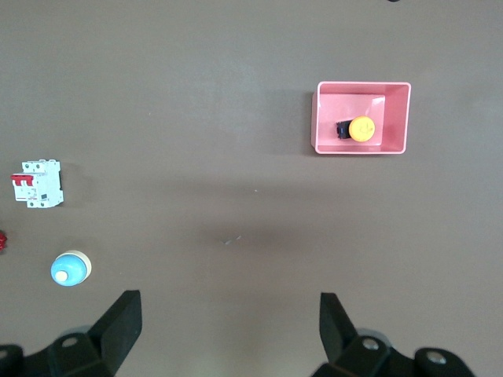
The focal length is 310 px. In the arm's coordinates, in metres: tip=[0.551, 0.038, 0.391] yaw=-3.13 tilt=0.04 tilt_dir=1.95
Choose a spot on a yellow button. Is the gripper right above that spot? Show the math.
Yellow button: at (362, 129)
Where the gripper would land: (242, 188)
Offset right in the image ≈ 0.185 m
Offset up in the image ≈ 0.103 m
Image right, in the arm's axes = (cos(yaw), sin(yaw)) = (cos(-3.13), sin(-3.13)) = (-1.000, -0.012)
Image up, in the arm's axes = (-sin(yaw), cos(yaw)) = (0.012, -1.000)
Move = offset right * image right + offset up * image up = 0.185 * (-1.000, -0.012) + 0.103 * (0.012, -1.000) = (-0.184, -0.105) m
Goal = tip + move = (0.551, 0.038) + (-0.184, -0.105) = (0.367, -0.067) m
Length of the move = sqrt((-0.184)^2 + (-0.105)^2) = 0.212 m
Lined up (within 0.02 m)? 0.212 >= 0.02, so no
